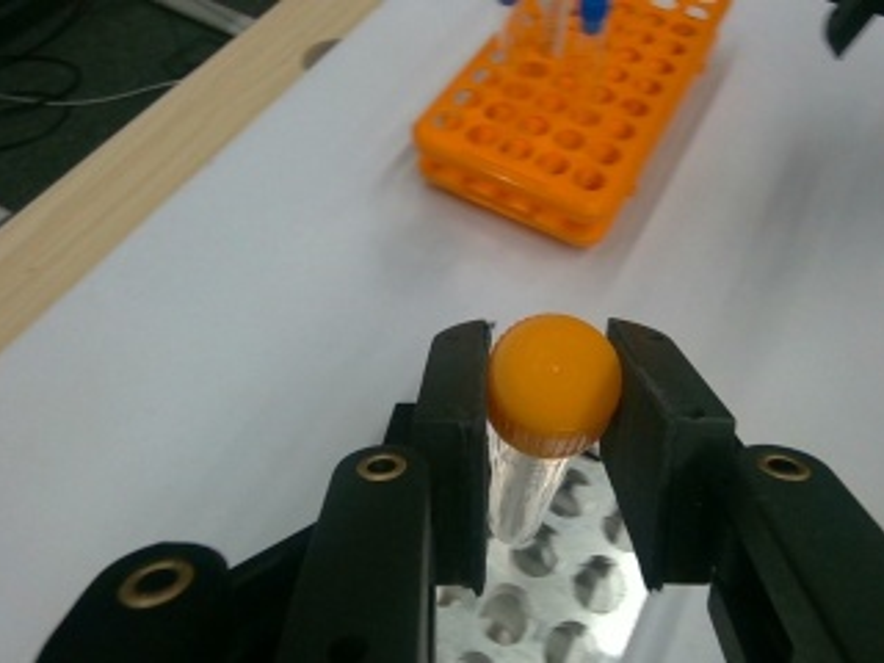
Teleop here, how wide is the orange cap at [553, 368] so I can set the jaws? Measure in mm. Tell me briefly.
The real-world width of the orange cap at [553, 368] is close to 19 mm.

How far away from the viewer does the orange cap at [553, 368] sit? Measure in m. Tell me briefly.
In camera coordinates, the orange cap at [553, 368] has a depth of 0.085 m.

